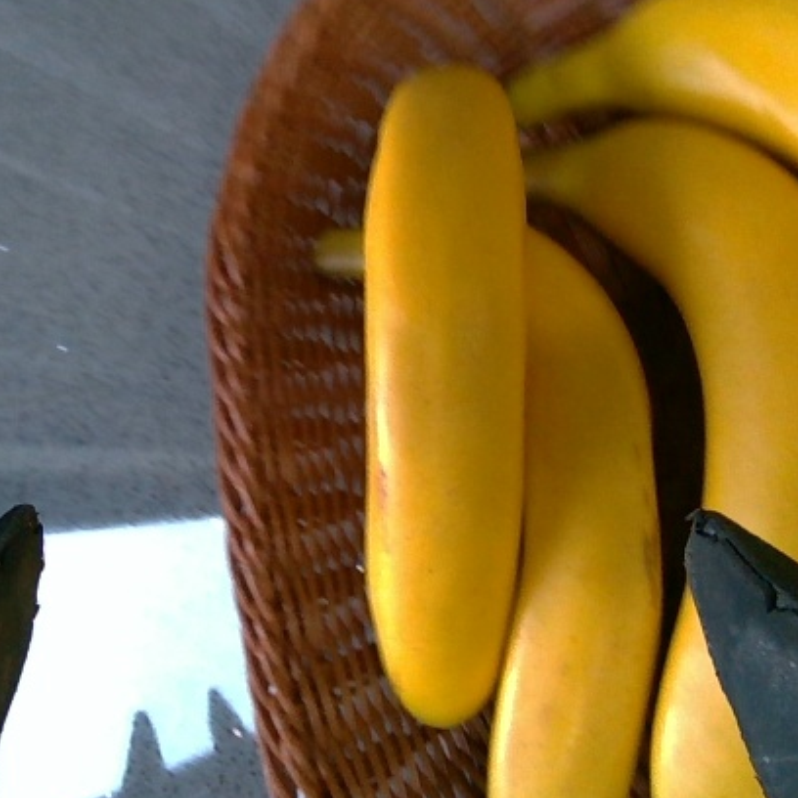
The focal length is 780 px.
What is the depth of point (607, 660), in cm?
16.8
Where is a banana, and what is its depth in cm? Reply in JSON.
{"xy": [446, 212], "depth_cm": 16.4}
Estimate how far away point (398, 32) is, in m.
0.241
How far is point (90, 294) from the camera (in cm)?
38.7
